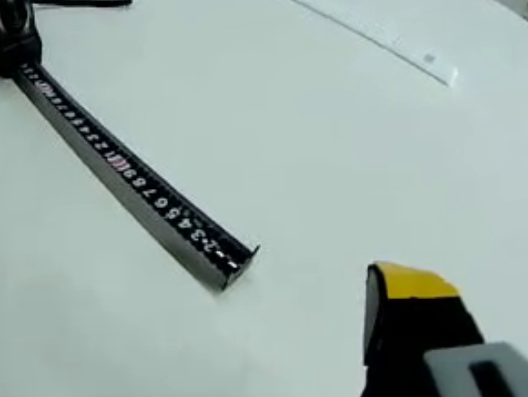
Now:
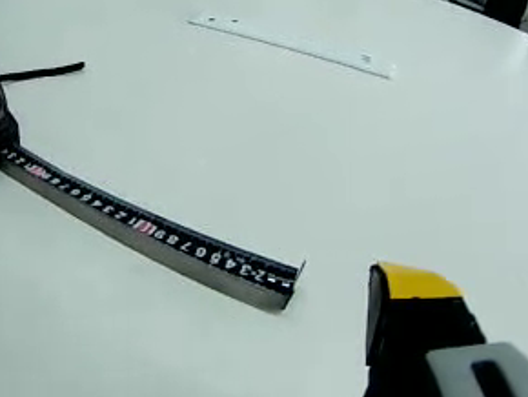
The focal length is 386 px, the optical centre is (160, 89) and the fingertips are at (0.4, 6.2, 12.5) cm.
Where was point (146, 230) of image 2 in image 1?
[118, 166]
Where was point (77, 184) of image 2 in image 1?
[74, 108]
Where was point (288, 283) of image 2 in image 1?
[236, 263]
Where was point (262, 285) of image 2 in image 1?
[208, 256]
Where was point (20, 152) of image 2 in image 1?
[37, 68]
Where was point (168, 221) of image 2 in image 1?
[143, 163]
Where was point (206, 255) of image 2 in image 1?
[165, 208]
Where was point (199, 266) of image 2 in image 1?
[154, 218]
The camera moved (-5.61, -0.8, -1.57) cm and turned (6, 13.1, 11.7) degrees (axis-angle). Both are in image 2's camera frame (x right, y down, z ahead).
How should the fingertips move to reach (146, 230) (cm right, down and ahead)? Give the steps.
Match in image 1: (118, 166)
Lens distortion: small
With the camera's turn undone = (118, 166) rotated by (-6, -13.1, -11.7) degrees = (45, 231)
Shift in x = 45 - 146 = -101 px
Pixels from centre = 45 - 160 = -115 px
Depth = (focal length · move right - pixels from centre · move ahead) / shift = (386 · (-5.61) - (-115) · (-1.57)) / (-101) = (-2165.46 - 180.55) / (-101) = -2346.01 / (-101) = 23.2 cm
Right of the camera ≈ -0.9 cm
Down from the camera ≈ 8.9 cm
From the fingertips = (right, down, depth) - fingertips = (-0.9, 8.9, 23.2) - (0.4, 6.2, 12.5) = (-1.3, 2.7, 10.7) cm
If I closed now, would that point be between the fingertips? no
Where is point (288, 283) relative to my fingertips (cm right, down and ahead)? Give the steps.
Match in image 1: (236, 263)
Lens distortion: too large to triangulate
Depth ≈ 19.9 cm
Right of the camera ≈ 7.6 cm
Down from the camera ≈ 11.4 cm
From the fingertips = (right, down, depth) - fingertips = (7.6, 11.4, 19.9) - (0.4, 6.2, 12.5) = (7.2, 5.2, 7.4) cm
If I closed now, would that point be between the fingertips? no
